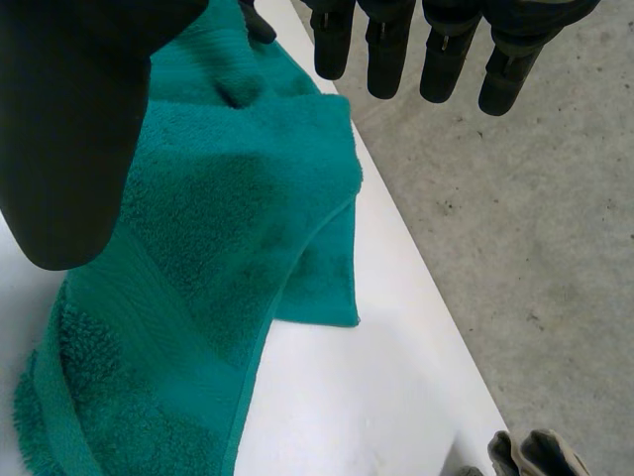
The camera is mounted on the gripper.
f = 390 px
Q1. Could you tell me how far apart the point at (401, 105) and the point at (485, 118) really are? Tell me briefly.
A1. Just about 13.4 centimetres.

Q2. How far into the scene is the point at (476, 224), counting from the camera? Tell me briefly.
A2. I'd estimate 59.9 centimetres.

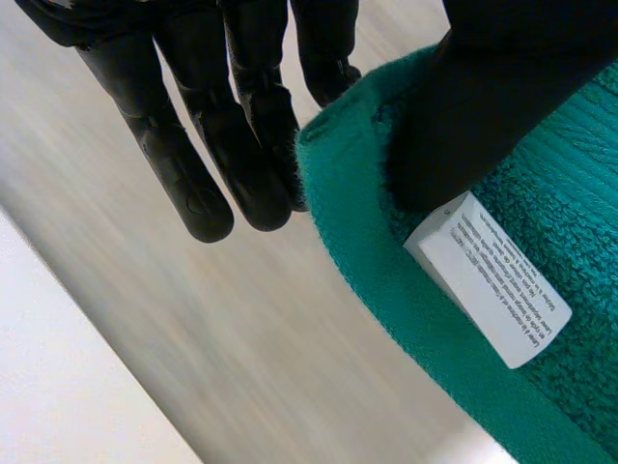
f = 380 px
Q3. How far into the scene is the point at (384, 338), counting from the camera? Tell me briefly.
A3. I'd estimate 51.5 centimetres.

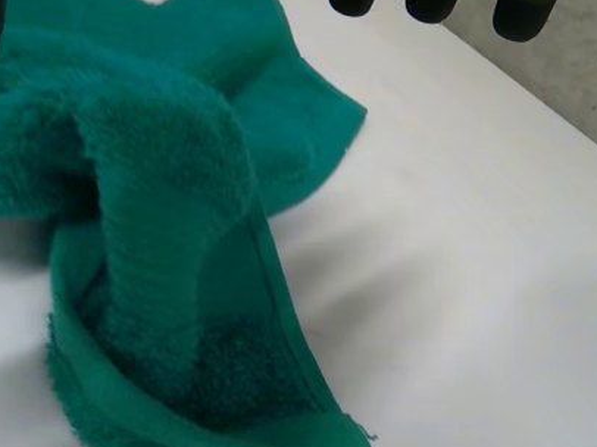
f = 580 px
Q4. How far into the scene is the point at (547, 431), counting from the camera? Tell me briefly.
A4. I'd estimate 26.6 centimetres.

